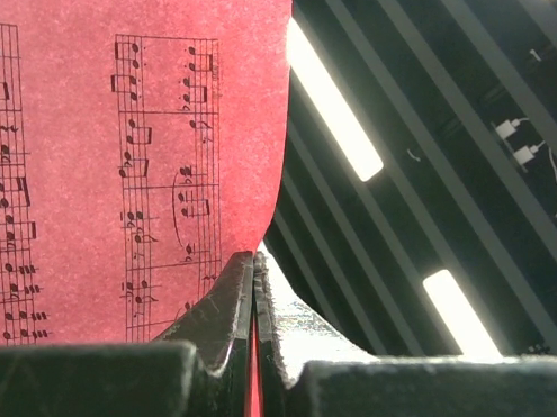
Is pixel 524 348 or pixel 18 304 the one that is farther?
pixel 524 348

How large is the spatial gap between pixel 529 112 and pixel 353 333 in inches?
40.35

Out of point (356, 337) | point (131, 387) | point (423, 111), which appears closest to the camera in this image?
point (131, 387)

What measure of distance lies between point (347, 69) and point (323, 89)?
0.106m

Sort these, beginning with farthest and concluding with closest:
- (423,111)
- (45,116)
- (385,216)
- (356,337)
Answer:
(356,337)
(385,216)
(423,111)
(45,116)

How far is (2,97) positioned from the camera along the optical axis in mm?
119

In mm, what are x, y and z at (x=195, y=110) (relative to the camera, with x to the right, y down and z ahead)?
(-23, -27, 134)

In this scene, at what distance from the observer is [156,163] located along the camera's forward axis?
0.134 meters

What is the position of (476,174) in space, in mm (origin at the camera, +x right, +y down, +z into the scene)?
(570, -98, 1434)

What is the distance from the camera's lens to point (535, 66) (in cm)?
128.9

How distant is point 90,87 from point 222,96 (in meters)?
0.035

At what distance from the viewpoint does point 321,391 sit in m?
0.033

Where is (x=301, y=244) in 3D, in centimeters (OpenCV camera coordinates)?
(8.8, 14.6, 201.1)

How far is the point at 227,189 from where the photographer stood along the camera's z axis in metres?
0.142

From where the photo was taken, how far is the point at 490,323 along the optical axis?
1.443 metres

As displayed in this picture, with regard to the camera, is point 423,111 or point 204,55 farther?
point 423,111

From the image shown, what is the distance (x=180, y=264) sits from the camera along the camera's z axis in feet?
0.467

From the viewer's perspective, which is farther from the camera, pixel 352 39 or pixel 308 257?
pixel 308 257

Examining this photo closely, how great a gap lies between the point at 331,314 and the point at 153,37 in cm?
190.5

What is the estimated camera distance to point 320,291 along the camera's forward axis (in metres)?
1.979

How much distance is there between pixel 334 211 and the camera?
5.909ft

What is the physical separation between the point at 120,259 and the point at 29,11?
2.68 inches

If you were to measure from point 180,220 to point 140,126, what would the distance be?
2.9 centimetres
